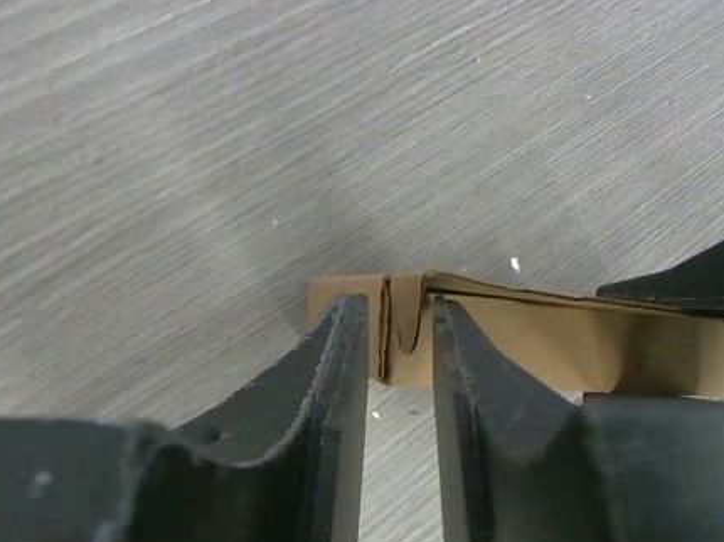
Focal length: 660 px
- Fingertips to the brown paper box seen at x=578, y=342: how far?
- 2.1 in
